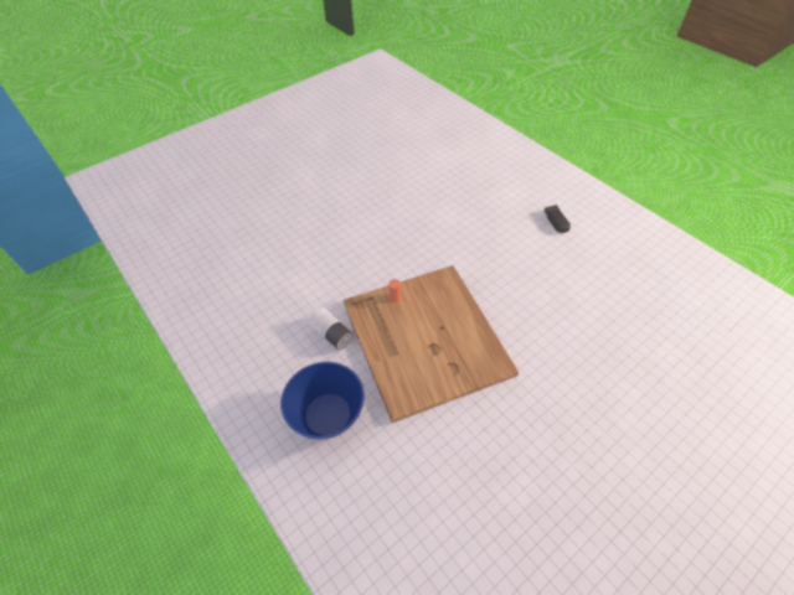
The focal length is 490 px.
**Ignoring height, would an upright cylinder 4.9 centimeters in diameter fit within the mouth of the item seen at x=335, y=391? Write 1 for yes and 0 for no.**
1

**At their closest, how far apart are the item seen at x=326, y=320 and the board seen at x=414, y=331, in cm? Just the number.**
0.5

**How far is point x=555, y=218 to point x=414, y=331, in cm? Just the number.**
26.7

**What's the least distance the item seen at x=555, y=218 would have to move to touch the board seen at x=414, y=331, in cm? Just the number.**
15.9

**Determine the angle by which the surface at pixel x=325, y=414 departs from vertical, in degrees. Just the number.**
90

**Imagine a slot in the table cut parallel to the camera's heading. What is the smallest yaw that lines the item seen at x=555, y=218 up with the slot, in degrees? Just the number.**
15

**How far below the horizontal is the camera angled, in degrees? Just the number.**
52

